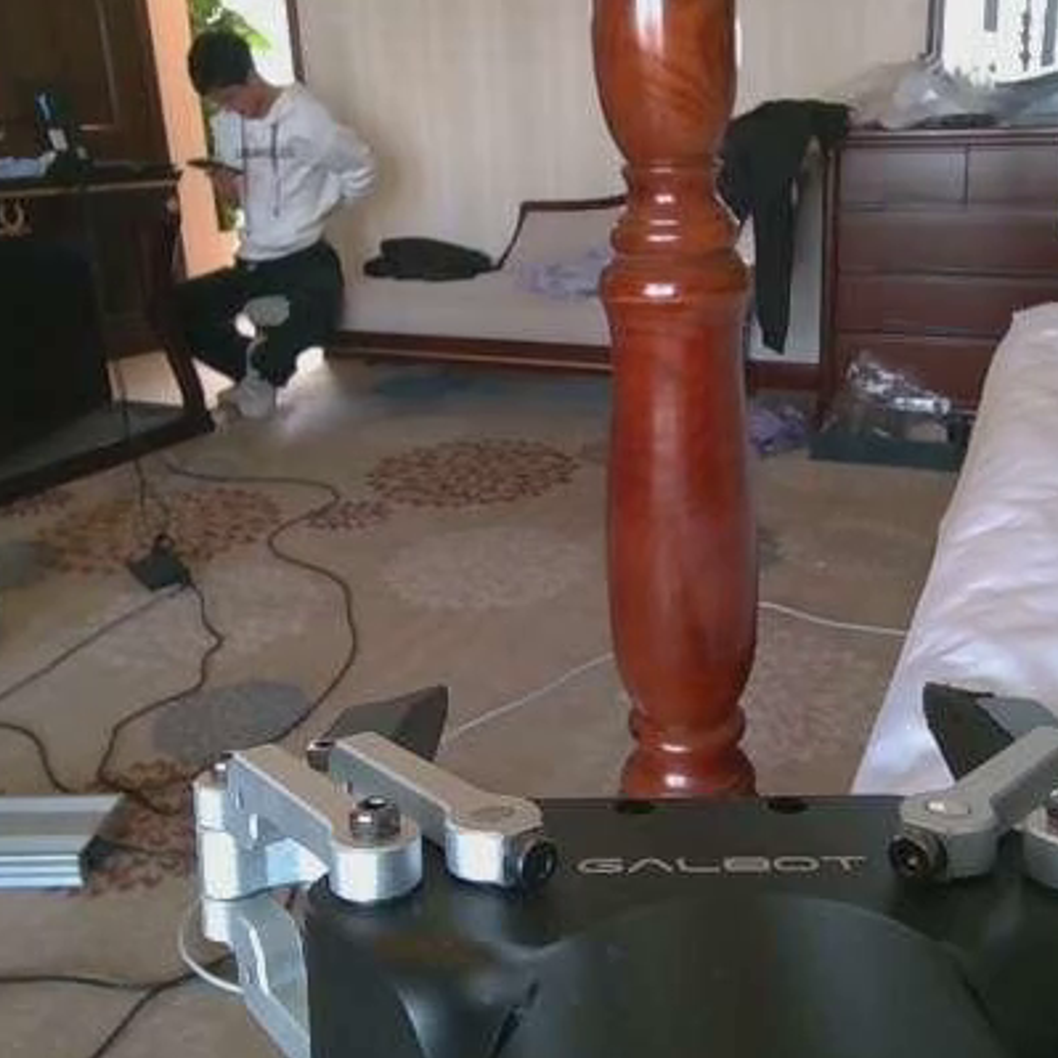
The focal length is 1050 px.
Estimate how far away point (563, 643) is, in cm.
195.2
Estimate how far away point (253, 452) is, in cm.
311.8
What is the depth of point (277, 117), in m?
3.34
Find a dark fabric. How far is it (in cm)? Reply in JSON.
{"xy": [767, 141], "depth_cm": 275.2}
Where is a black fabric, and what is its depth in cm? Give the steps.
Pixel: (407, 255)
Opposite edges: (372, 258), (489, 258)
Span in pixels = 489 - 372 = 117 px
True span ~ 43.6 cm
Distance from the camera = focal length * true span / span in pixels = 1050 * 43.6 / 117 = 391.3 cm
